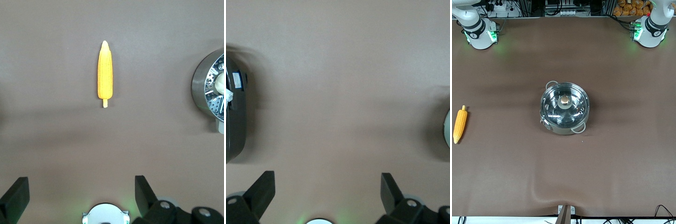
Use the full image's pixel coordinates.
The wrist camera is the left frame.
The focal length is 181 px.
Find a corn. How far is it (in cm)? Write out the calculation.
Pixel: (105, 74)
Edge pixels: (105, 40), (105, 107)
Size in the image = 107 − 40 = 67 px
True size ≈ 21.2 cm
Depth = focal length × true size / size in the image = 181 × 21.2 / 67 = 57.3 cm
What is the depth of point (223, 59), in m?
0.572
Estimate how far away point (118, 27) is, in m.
0.571
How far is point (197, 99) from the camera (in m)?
0.588
